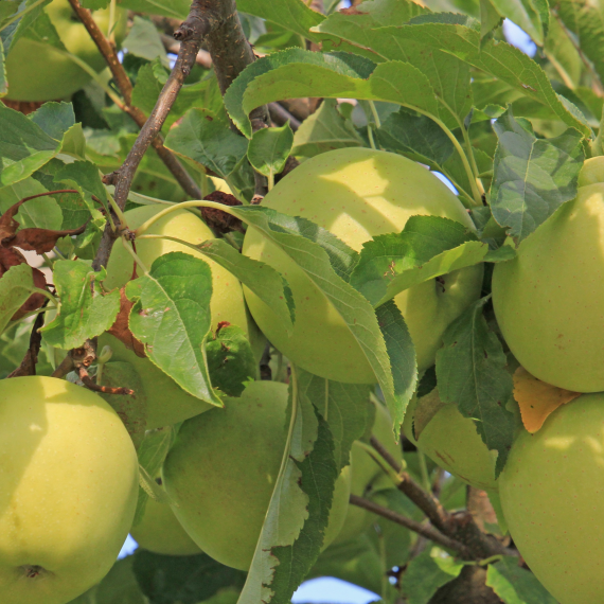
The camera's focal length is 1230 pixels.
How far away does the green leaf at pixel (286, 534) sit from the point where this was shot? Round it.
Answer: 16 in
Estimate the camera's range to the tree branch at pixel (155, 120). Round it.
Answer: 15 in
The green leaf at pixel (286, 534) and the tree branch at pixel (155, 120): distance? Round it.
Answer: 6 in
